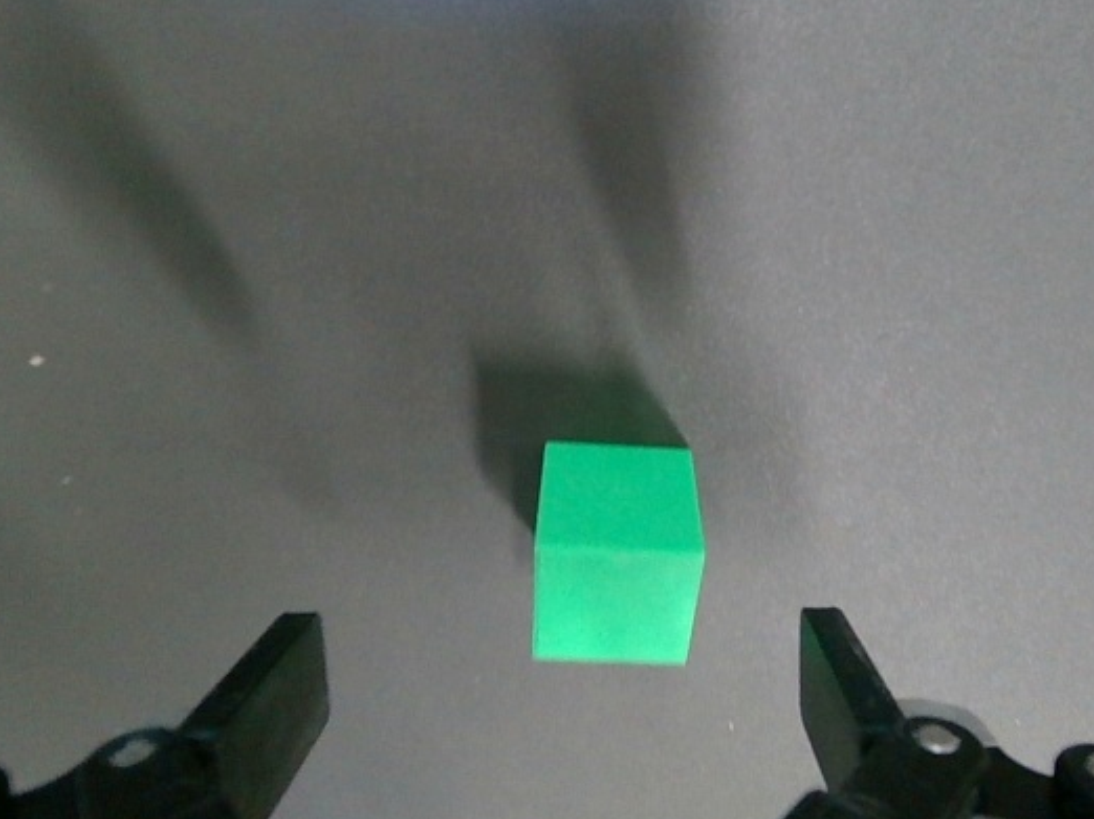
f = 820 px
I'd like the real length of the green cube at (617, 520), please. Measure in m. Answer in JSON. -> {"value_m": 0.048}
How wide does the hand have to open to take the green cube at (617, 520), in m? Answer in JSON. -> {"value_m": 0.034}
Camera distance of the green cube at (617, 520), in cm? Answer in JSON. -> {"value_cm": 17.3}
